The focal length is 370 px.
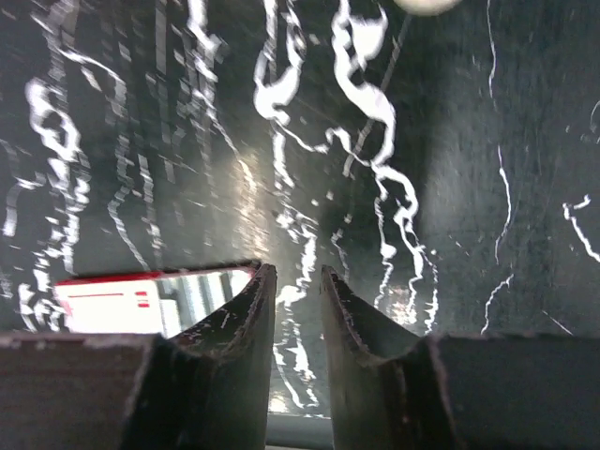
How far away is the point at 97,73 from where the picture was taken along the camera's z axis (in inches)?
7.43

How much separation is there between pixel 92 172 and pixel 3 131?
6.0 centimetres

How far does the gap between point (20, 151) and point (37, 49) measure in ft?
0.191

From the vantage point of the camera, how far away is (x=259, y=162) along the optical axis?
0.184 m

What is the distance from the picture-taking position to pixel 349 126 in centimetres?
17.1

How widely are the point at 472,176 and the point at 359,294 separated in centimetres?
7.9

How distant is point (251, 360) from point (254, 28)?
150 mm

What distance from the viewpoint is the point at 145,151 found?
0.194 metres

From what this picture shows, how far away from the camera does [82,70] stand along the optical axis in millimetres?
190

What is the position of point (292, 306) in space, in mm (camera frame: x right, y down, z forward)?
(-6, 42, 200)

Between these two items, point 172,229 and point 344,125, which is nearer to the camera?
point 344,125

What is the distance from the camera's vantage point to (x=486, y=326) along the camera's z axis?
0.182 metres

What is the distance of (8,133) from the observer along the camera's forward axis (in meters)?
0.208

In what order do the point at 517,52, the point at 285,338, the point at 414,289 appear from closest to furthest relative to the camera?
the point at 517,52 < the point at 414,289 < the point at 285,338

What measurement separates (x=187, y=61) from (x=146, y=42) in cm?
2.3

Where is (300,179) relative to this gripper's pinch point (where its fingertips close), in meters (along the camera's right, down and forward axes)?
(0.000, -0.044, 0.033)

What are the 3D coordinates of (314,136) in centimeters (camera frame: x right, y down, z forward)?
(0.5, -4.4, 17.5)

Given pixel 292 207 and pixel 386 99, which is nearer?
pixel 386 99

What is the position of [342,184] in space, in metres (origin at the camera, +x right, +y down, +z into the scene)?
(0.019, -0.022, 0.178)

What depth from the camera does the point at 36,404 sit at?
0.100 ft

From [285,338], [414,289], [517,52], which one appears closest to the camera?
[517,52]

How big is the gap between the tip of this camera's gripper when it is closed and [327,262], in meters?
0.043

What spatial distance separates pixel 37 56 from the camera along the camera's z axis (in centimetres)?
19.3

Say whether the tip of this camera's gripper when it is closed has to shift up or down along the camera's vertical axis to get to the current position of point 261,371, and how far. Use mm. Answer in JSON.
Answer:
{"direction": "down", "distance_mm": 20}

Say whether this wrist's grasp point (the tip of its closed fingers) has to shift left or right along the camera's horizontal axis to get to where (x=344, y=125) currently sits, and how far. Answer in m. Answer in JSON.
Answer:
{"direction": "right", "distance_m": 0.021}

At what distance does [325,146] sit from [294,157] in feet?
0.052
